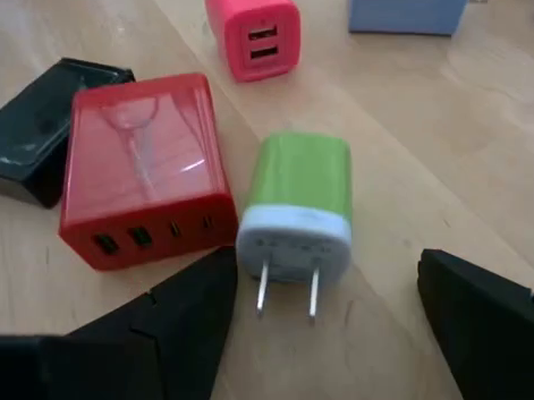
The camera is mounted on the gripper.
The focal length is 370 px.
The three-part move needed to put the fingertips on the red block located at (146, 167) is 49 mm to the left, 29 mm up and 1 mm back.
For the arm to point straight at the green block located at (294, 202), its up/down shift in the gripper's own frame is 24 mm up.
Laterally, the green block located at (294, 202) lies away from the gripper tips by 9 mm to the left.
